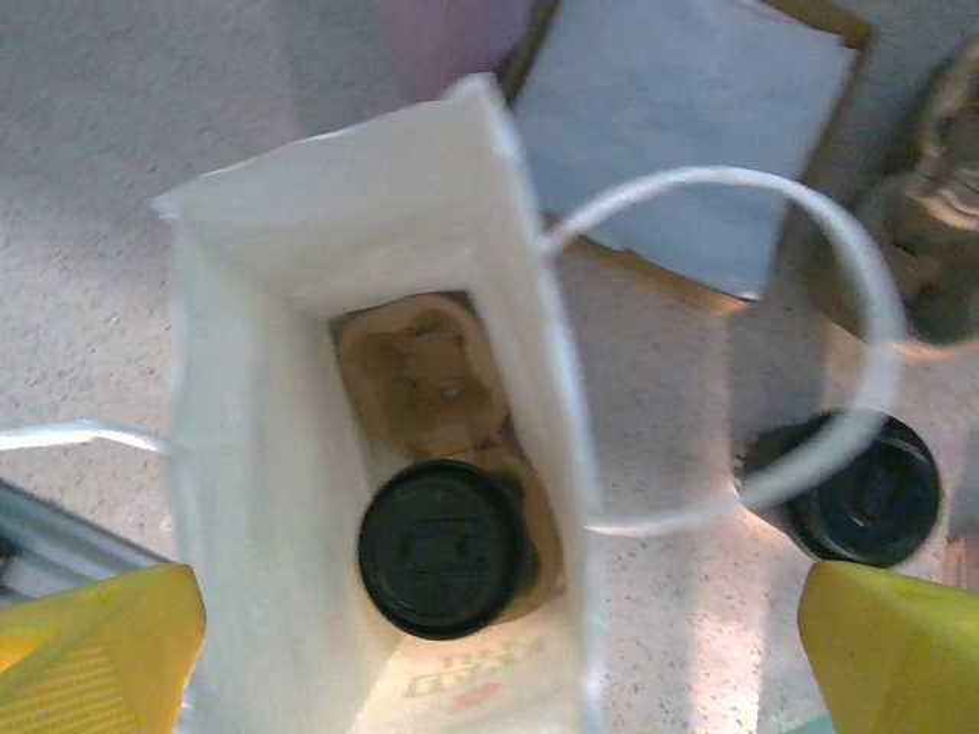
Once the picture is rotated 180 degrees, which would have the smaller top-origin y pixel value, the carrier or the takeout coffee?
the takeout coffee
Suppose the arm on whichever side of the frame is closer handles the open paper bag seen at (247, 384). Is that the left-side arm?
yes
